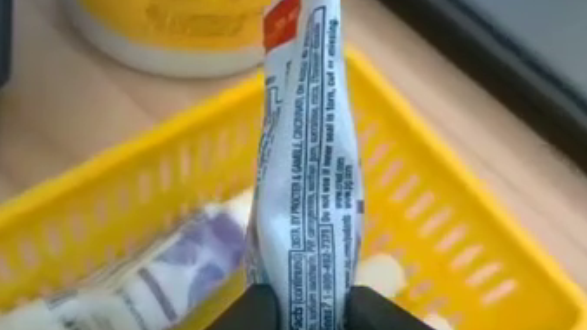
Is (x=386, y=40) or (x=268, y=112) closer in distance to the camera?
(x=268, y=112)

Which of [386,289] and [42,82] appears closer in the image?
[386,289]

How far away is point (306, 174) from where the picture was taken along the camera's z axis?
10.4 cm

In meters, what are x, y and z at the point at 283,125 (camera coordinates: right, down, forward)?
(-0.002, -0.007, 0.108)

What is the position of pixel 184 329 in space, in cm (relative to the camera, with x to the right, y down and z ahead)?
(-3.2, 4.8, 16.0)

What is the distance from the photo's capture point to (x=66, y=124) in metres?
0.205

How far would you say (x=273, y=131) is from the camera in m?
0.111

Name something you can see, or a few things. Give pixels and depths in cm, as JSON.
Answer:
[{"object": "yellow bin", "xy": [480, 244], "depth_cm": 17.0}, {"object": "small white tube", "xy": [304, 155], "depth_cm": 10.5}]

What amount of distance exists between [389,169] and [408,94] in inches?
3.31

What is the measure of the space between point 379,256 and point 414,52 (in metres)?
0.118

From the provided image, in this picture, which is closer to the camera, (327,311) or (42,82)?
(327,311)

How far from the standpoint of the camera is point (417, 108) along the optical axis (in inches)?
10.05

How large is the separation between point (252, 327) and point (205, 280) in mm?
86

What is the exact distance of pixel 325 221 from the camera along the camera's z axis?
101 millimetres

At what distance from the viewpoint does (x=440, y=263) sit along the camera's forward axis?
18.1 centimetres

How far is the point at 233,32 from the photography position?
0.211 m

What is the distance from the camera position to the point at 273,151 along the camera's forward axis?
0.108 meters

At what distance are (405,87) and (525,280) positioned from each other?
0.392 ft
